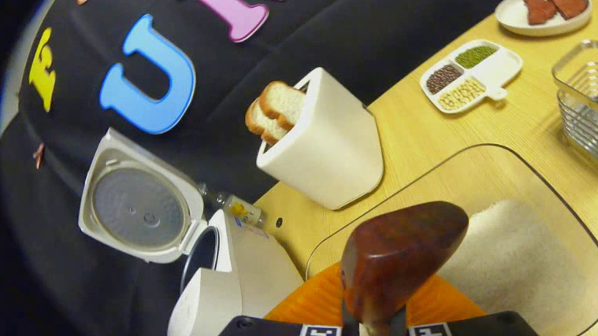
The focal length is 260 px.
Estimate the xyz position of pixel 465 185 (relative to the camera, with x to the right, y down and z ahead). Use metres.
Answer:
(0.183, 0.026, 0.239)

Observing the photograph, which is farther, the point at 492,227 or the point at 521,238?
the point at 492,227

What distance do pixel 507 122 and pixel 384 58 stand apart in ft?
1.300

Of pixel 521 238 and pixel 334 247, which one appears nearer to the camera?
pixel 521 238

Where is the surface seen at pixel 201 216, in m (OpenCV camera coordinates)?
(-0.196, 0.108, 0.464)

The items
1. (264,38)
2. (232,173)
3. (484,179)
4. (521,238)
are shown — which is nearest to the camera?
(521,238)

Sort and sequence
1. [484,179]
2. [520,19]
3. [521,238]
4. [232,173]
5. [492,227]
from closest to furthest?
1. [521,238]
2. [492,227]
3. [484,179]
4. [520,19]
5. [232,173]

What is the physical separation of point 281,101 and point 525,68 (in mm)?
365

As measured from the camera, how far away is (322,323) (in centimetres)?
7.9

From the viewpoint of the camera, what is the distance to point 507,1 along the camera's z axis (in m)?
0.266

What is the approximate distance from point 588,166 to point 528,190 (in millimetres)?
73

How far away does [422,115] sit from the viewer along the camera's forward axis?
0.368 m

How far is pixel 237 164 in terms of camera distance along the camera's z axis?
0.729 meters

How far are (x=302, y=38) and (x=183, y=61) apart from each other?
0.307 meters

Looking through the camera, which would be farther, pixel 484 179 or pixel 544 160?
pixel 484 179

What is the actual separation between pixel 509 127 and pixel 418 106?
7.41 inches

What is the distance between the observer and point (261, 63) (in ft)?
1.816

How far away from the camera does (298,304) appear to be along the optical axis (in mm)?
93

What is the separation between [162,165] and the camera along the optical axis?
403 mm

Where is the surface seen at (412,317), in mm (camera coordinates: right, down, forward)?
(37, 68, 75)

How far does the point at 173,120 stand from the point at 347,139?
0.531 metres

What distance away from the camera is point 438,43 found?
1.619ft

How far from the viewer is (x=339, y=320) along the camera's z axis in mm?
81
